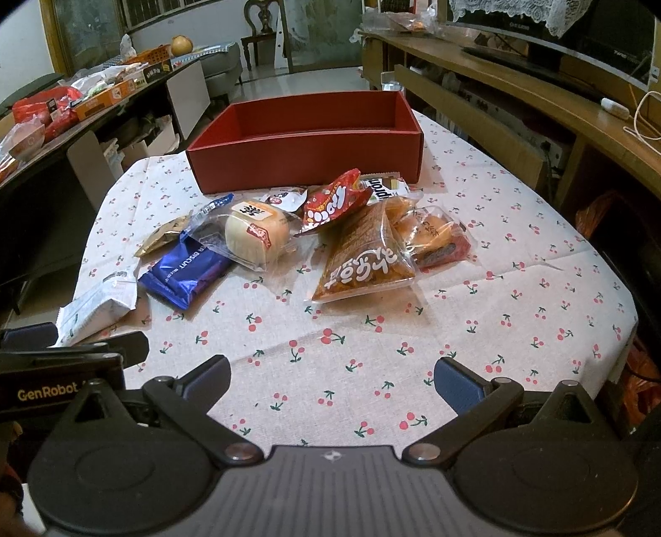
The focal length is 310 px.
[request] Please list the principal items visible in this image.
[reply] Packaged snacks, red box, patterned tablecloth, black grippers, wooden cabinet, chair
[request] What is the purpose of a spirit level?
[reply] A spirit level is used to check whether a surface is horizontal or vertical.
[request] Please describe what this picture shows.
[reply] The picture shows a robot's black grippers before a table with a patterned cloth, on which packaged snacks lie in front of an empty red box in a furnished room.
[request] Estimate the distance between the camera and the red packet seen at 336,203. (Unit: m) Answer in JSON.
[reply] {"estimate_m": 0.290}
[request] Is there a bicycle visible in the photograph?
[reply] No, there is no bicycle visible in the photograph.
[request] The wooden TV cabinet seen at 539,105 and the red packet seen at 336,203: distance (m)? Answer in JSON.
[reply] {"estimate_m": 0.317}
